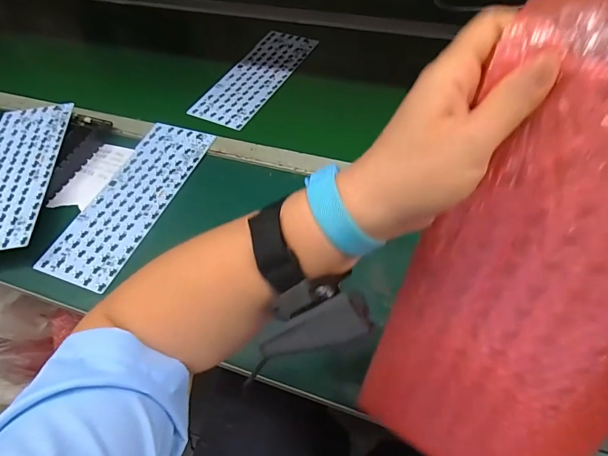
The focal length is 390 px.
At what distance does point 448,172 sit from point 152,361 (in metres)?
0.22

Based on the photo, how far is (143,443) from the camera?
22.9cm

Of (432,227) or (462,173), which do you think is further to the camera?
(432,227)

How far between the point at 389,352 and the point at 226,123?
522 millimetres

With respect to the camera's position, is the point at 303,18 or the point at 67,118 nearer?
the point at 67,118

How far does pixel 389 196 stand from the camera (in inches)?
8.21

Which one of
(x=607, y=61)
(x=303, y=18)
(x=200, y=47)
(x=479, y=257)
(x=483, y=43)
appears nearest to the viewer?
(x=607, y=61)

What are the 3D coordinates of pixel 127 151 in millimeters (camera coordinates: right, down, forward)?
(-302, -131, 672)

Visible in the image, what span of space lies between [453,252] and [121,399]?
0.732ft

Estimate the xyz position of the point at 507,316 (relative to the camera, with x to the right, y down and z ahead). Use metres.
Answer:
(0.128, 0.055, 0.247)

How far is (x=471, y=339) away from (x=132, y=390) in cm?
22.3

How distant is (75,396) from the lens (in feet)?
0.74

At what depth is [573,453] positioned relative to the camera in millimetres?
265

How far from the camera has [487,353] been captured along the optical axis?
26.5cm

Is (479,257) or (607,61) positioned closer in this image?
(607,61)

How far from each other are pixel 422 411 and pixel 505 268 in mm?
155

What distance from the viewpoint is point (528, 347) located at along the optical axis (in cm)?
24.6

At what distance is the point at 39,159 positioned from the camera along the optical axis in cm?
62.1

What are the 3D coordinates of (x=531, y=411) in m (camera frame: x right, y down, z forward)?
(0.152, 0.122, 0.262)

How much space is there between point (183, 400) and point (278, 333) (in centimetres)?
10.0

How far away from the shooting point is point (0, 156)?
0.63 metres

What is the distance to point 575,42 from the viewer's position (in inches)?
7.31

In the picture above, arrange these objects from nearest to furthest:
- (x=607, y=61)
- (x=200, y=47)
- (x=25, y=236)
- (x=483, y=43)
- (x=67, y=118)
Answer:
(x=607, y=61) → (x=483, y=43) → (x=25, y=236) → (x=67, y=118) → (x=200, y=47)
